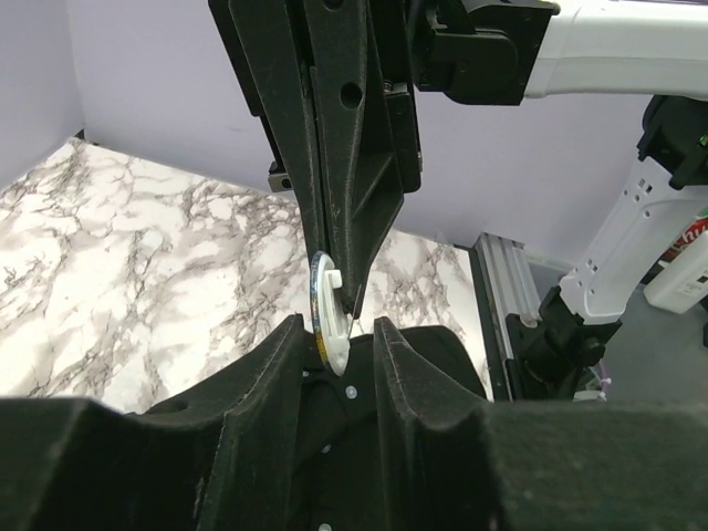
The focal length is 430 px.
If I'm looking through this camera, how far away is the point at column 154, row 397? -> about 44.2 centimetres
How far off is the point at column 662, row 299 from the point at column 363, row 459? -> about 69.2 centimetres
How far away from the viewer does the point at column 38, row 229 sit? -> about 55.4 centimetres
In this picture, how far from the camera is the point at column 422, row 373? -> about 9.4 centimetres
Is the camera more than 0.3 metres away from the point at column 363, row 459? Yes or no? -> yes
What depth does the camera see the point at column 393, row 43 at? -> about 18.2 centimetres
